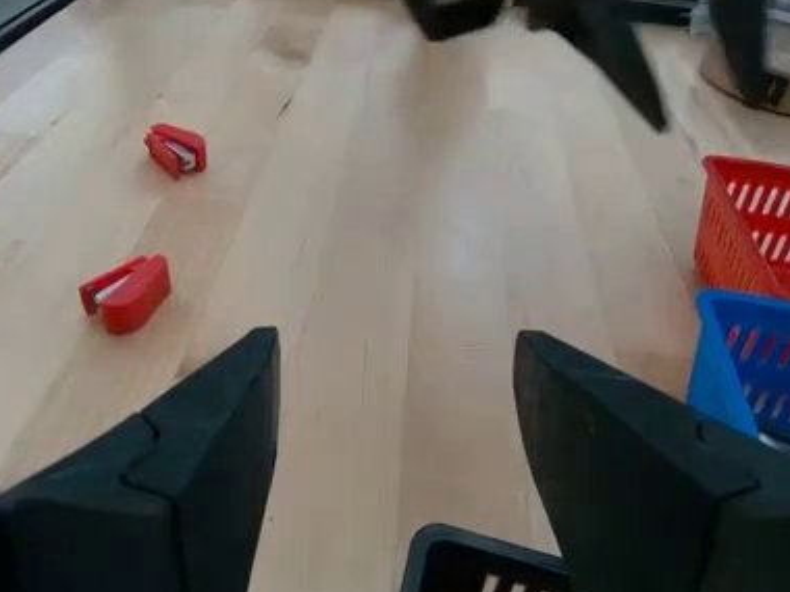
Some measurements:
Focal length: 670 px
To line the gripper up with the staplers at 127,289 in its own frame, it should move 10.2 cm left and 6.4 cm down.
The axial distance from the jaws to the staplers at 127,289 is 16.8 cm.
